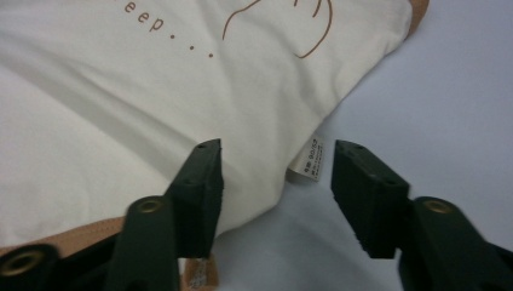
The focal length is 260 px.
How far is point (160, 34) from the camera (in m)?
0.165
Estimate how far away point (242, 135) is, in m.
0.136
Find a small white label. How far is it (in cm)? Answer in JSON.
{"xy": [310, 159], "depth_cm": 12.8}
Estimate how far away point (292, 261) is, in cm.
11.3
